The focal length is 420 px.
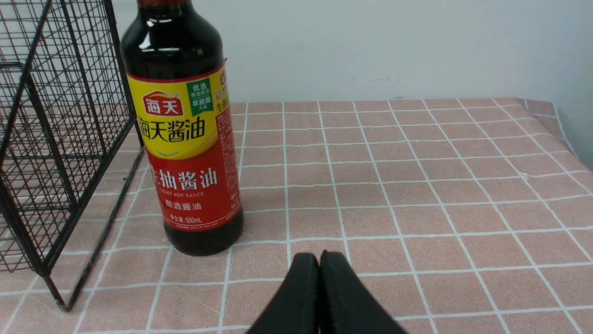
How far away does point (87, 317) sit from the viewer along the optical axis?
0.989ft

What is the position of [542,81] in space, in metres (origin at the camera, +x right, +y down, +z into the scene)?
(0.353, -0.128, 0.606)

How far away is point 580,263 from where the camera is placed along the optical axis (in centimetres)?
35.1

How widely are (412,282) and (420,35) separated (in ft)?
1.150

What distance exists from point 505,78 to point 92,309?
1.902 feet

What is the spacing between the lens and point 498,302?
9.0 centimetres

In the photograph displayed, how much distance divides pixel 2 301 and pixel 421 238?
338 mm

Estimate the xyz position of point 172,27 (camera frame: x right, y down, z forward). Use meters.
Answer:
(-0.067, -0.078, 0.228)

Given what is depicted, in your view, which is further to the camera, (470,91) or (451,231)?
(470,91)

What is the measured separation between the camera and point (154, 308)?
309mm

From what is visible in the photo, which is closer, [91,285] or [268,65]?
[91,285]

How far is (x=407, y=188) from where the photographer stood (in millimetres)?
437

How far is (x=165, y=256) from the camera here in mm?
351

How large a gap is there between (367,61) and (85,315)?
44.2 centimetres

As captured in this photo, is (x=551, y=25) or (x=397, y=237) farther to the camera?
(x=551, y=25)

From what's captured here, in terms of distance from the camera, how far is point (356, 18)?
1.748 ft

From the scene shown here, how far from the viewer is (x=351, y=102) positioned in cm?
59.8

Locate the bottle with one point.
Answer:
[185, 139]
